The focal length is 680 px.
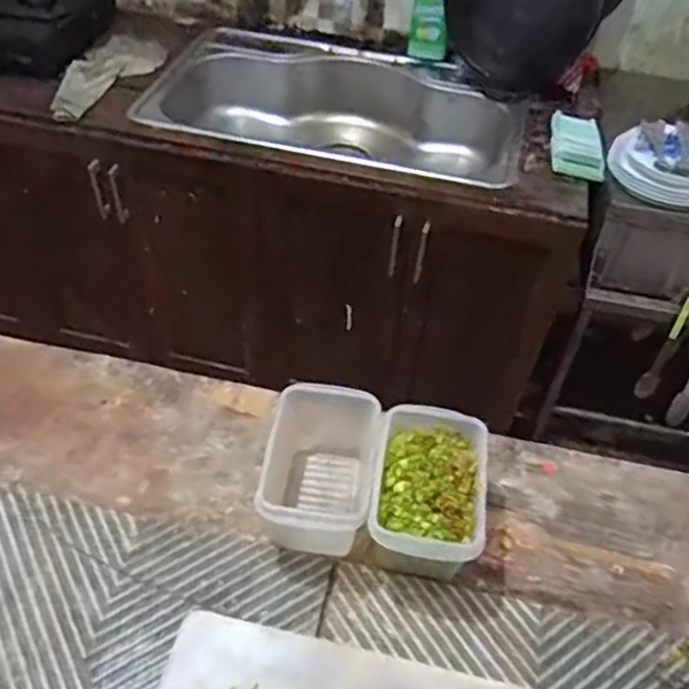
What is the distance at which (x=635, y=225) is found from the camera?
131.5 centimetres

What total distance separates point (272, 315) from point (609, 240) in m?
0.789

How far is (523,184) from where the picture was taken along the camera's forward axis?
1.341 metres

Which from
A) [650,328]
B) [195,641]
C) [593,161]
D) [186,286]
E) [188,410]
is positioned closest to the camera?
[195,641]

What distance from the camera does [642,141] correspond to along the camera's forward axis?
4.359ft

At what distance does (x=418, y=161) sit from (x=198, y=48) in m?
0.624

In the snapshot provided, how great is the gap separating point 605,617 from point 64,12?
69.95 inches

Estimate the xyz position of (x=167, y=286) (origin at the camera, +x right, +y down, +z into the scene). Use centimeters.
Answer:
(-44.7, -14.6, 170.8)

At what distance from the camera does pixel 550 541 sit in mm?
707

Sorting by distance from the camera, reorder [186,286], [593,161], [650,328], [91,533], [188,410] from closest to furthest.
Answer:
[91,533], [188,410], [593,161], [650,328], [186,286]

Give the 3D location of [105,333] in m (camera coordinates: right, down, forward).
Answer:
(-0.652, -0.030, 1.847)

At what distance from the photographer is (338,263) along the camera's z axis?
5.073 ft

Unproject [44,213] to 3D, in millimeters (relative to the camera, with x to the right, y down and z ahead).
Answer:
(-745, -326, 1683)

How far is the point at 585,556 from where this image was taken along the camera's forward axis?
2.288 feet

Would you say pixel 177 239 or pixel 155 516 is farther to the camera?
pixel 177 239

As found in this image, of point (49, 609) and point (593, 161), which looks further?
point (593, 161)

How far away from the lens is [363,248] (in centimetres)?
148.9

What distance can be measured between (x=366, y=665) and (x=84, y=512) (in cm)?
33.0

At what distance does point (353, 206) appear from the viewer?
143.9 cm

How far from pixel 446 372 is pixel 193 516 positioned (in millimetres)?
937

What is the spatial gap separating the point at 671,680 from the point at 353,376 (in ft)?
3.629

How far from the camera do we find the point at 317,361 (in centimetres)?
168.3

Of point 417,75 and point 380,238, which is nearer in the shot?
point 380,238
